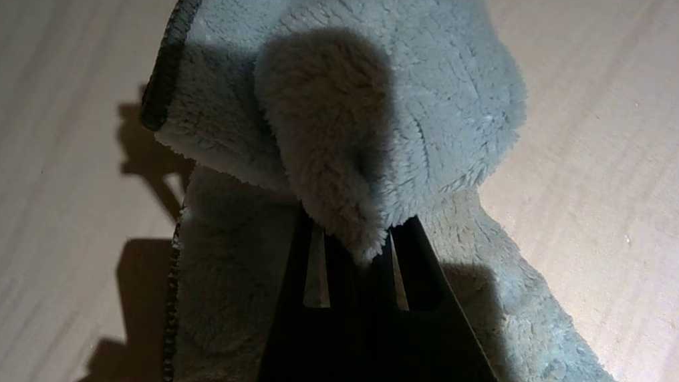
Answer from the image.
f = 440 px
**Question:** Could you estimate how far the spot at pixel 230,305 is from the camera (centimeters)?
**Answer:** 14 centimeters.

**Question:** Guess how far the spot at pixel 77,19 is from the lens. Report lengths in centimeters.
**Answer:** 15 centimeters.

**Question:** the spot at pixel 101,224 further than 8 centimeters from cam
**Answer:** Yes.

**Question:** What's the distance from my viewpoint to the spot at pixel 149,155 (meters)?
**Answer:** 0.15 meters.

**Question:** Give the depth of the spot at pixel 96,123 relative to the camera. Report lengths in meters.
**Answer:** 0.15 meters.

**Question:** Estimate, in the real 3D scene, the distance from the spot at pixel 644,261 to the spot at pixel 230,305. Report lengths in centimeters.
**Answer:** 15 centimeters.

